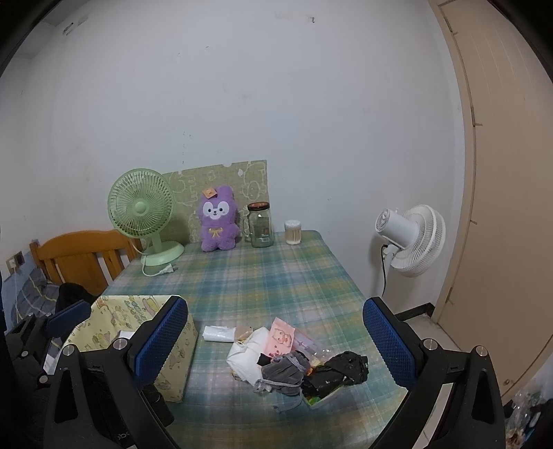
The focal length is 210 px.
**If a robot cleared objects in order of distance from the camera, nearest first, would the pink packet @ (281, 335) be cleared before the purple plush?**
yes

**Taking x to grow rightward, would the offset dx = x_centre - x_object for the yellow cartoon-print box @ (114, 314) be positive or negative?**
positive

